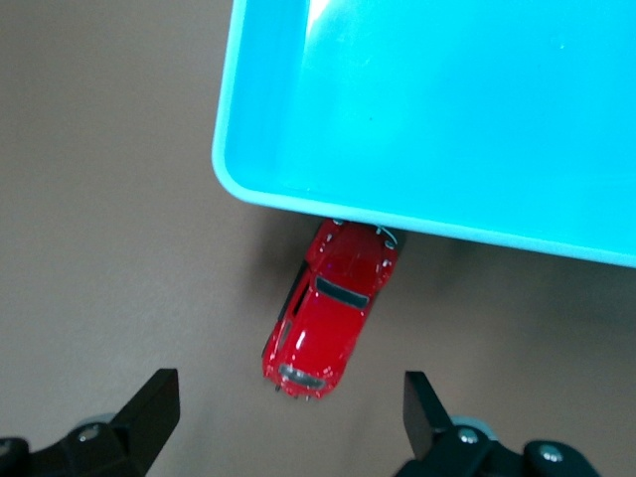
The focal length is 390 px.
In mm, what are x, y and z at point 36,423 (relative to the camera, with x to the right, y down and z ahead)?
(-171, 110, 229)

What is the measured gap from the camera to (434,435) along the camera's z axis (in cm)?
11.2

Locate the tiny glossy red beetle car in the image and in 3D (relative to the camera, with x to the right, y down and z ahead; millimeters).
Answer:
[333,319], at (7, 42, 204)

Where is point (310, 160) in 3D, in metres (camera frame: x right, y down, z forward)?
(-0.006, -0.046, 0.224)

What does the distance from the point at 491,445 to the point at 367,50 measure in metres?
0.205

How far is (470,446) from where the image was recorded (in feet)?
0.326

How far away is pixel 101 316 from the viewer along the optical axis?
0.226m

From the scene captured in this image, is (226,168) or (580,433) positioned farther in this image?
(580,433)

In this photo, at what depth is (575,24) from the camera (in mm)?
227

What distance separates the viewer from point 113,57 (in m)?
0.216

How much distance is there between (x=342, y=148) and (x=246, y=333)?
124mm

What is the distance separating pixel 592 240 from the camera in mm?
236

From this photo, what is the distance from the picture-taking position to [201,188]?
224 mm

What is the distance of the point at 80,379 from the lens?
0.228 meters

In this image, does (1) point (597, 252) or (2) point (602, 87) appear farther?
(2) point (602, 87)

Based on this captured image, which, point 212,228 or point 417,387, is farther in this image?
point 212,228

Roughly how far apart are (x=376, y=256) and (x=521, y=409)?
0.475 ft

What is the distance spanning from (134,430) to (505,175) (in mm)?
225
